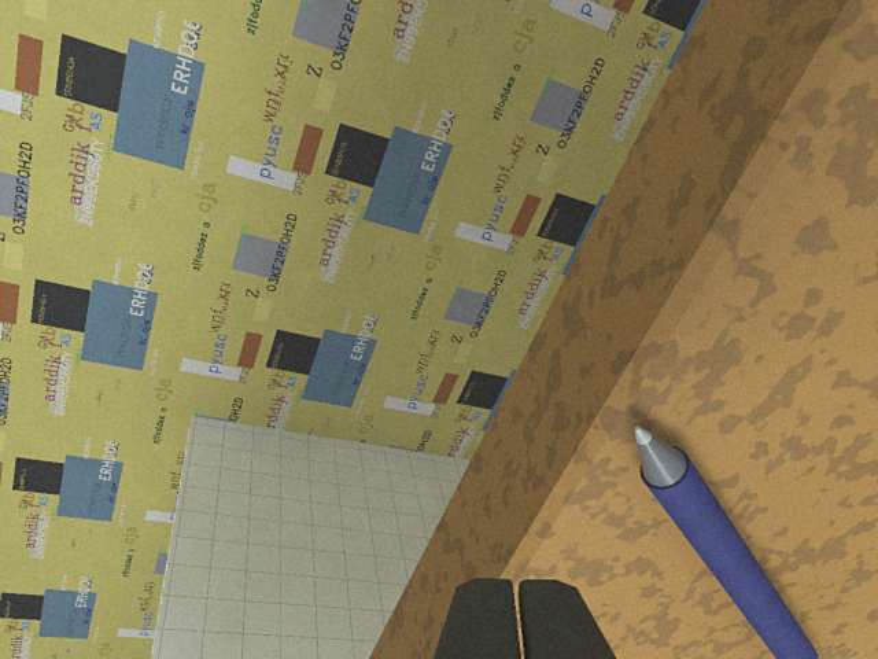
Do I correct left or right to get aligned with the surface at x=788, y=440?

right

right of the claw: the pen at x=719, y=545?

yes

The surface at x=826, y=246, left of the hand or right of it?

right

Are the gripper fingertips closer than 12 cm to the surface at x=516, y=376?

yes

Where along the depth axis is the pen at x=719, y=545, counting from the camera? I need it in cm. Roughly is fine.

11 cm

